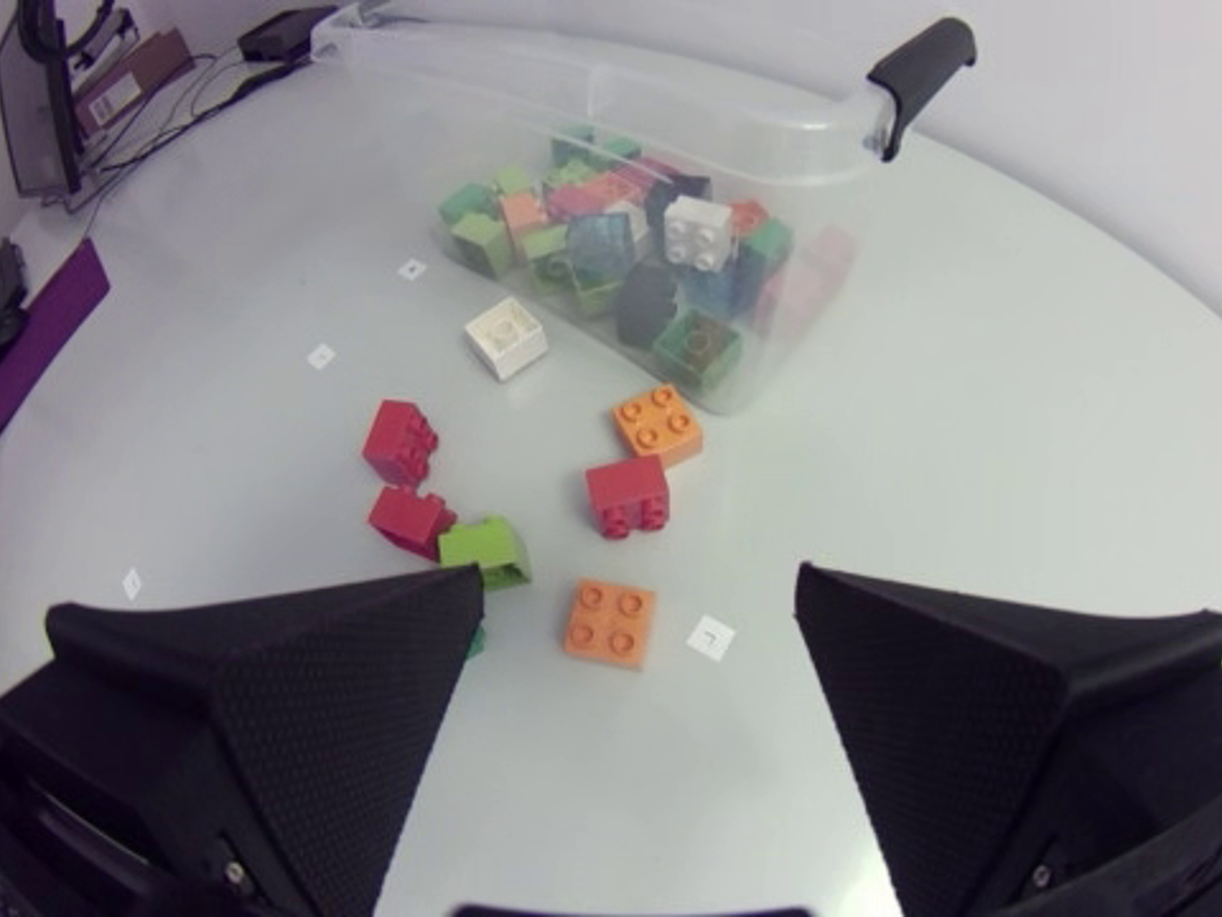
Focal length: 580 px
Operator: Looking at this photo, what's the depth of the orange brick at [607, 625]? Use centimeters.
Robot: Estimated at 21.8 centimeters.
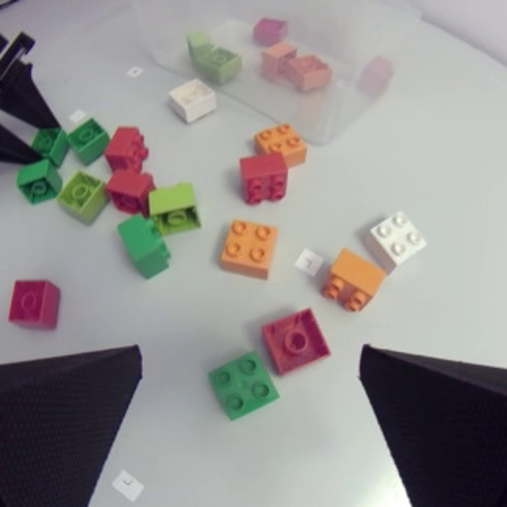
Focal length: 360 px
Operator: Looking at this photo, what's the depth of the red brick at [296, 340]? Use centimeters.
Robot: Estimated at 21.1 centimeters.
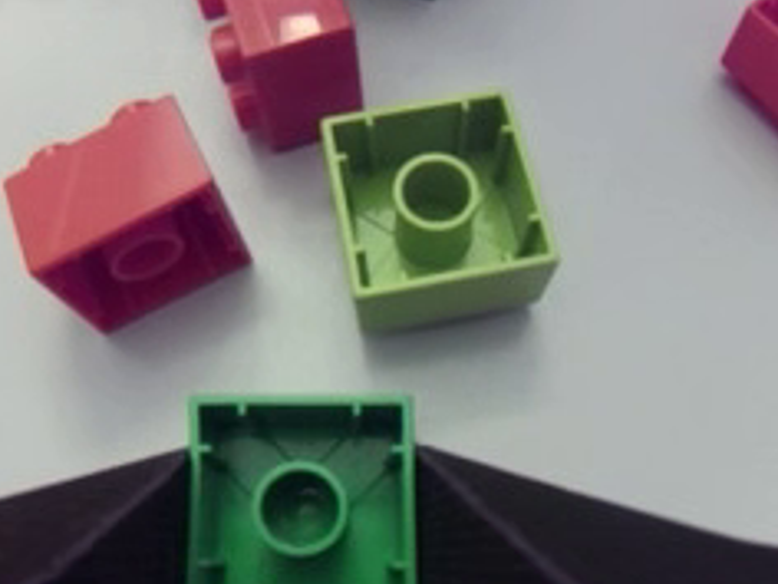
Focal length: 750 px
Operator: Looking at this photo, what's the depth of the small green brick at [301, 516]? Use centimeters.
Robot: Estimated at 10.1 centimeters.
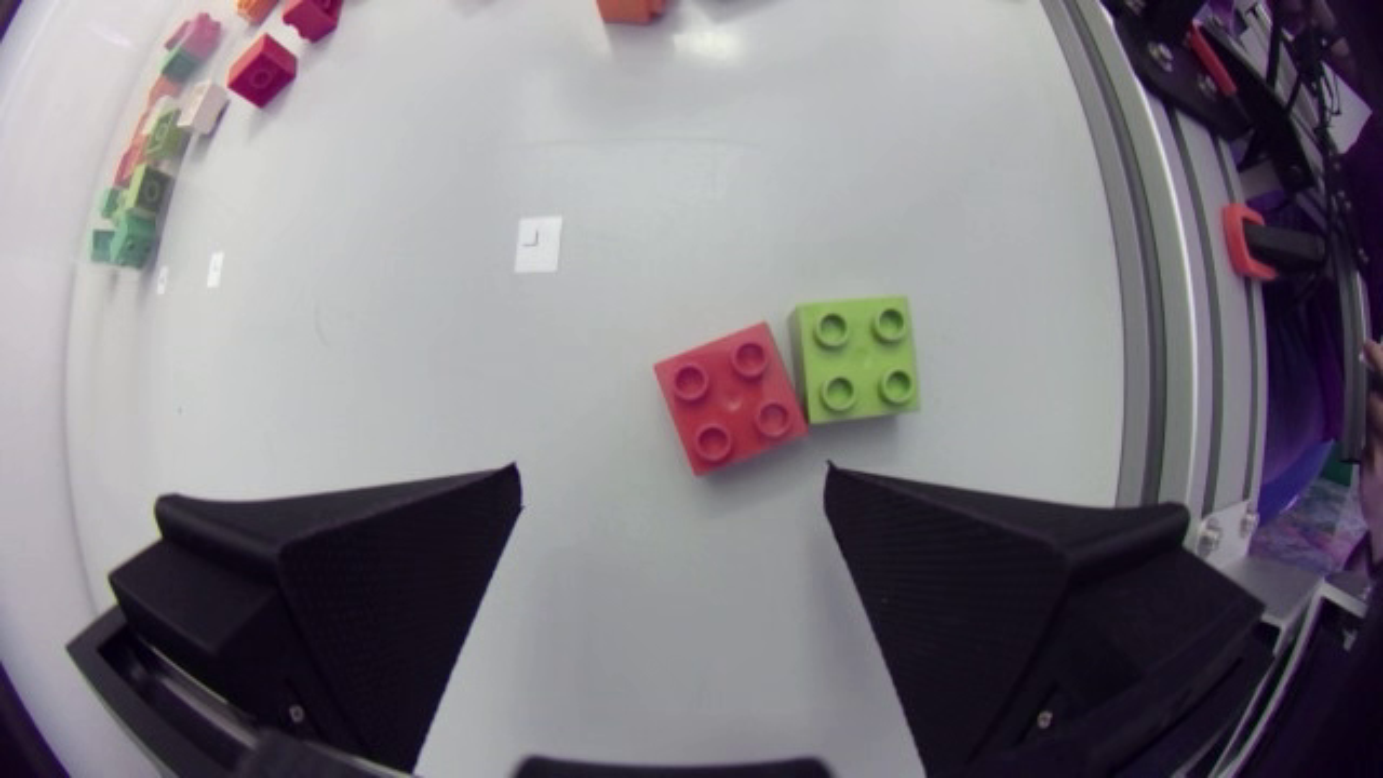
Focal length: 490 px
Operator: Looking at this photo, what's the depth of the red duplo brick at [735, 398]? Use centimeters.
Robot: Estimated at 12.2 centimeters.
